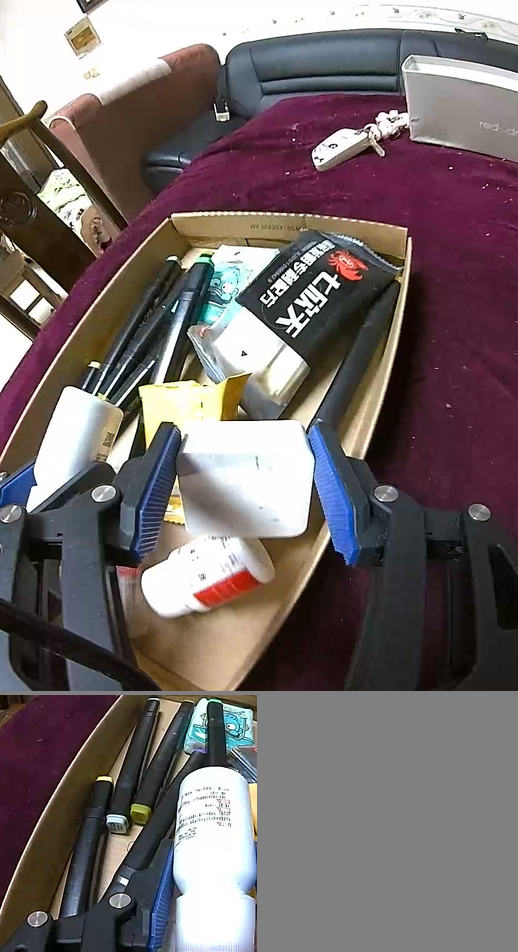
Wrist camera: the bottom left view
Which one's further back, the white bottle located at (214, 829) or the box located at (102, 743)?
The box.
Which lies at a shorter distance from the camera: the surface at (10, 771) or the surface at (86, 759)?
The surface at (86, 759).
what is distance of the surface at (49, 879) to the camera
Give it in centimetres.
Around 14.5 cm.
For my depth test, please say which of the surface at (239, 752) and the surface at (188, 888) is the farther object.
The surface at (239, 752).
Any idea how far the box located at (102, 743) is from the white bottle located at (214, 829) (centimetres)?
Around 11.7 cm.
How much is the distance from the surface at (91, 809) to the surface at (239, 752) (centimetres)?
Around 10.6 cm.
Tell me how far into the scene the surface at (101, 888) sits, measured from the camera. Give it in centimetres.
Around 15.4 cm.
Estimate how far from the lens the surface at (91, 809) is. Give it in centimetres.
Around 17.1 cm.
